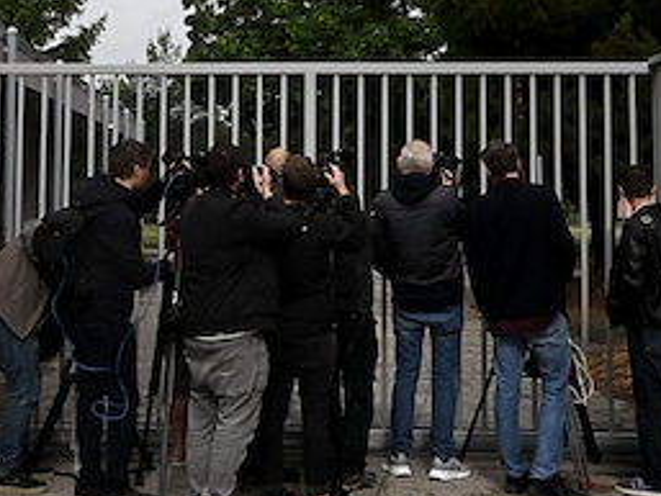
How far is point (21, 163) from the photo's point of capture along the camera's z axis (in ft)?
20.1

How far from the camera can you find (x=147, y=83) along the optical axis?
250 inches

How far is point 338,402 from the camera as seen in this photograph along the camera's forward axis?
17.8ft

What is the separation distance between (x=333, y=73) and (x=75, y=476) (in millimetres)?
2871

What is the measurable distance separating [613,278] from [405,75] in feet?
5.73

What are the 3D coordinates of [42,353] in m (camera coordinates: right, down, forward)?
(-1.63, 0.60, 5.48)

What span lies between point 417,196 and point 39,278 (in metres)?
2.20

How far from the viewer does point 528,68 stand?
617 centimetres

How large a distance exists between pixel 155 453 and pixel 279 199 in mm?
2046

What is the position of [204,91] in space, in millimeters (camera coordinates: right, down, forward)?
(-852, -1055, 6578)

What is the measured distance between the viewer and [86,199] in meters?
5.07

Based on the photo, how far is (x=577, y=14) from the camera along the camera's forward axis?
14077 millimetres

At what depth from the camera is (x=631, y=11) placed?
46.0ft

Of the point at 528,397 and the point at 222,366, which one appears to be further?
the point at 528,397

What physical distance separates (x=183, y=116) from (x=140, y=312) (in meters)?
1.33

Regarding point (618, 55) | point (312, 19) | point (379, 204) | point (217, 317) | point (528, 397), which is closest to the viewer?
point (217, 317)

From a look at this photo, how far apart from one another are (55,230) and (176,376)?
1114 millimetres

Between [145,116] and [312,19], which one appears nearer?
[145,116]

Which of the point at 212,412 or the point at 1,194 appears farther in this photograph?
the point at 1,194

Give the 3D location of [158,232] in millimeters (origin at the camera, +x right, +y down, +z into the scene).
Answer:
(-1010, -90, 5707)

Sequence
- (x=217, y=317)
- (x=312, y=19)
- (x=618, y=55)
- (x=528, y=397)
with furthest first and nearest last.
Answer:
(x=312, y=19) → (x=618, y=55) → (x=528, y=397) → (x=217, y=317)

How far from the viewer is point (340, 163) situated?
5357 millimetres

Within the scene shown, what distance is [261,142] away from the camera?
608 centimetres
